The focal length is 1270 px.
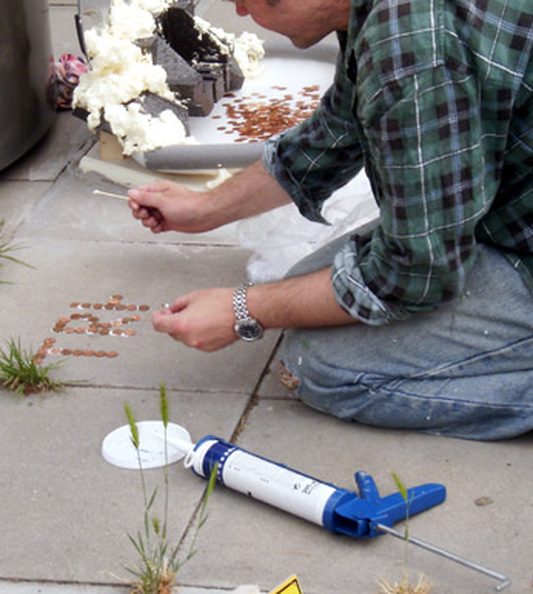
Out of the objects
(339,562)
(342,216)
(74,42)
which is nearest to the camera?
(339,562)

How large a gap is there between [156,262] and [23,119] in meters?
0.83

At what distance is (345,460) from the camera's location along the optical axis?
2.76 m

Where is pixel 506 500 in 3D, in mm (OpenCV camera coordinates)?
(491, 418, 2593)

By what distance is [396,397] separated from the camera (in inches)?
110

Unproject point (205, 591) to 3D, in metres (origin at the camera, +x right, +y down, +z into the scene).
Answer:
(-0.11, 0.54, 2.35)

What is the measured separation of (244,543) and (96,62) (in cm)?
206

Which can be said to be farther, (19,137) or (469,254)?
(19,137)

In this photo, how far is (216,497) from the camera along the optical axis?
8.69 feet

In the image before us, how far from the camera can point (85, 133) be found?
457 centimetres

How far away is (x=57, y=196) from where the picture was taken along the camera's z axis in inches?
162

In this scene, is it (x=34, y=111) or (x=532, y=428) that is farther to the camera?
(x=34, y=111)

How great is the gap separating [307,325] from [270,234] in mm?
959

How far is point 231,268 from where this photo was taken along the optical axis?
11.9 feet

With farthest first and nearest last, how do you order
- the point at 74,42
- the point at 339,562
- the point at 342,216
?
the point at 74,42 → the point at 342,216 → the point at 339,562

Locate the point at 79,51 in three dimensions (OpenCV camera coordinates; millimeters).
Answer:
(-753, -990, 5128)

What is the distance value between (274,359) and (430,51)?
1.09 m

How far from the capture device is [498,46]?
2355mm

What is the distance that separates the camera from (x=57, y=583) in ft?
7.93

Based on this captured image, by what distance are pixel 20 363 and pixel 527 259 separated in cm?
123

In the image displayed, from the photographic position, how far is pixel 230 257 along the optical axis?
369cm

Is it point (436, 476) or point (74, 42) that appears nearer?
point (436, 476)

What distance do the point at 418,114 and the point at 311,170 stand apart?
767mm
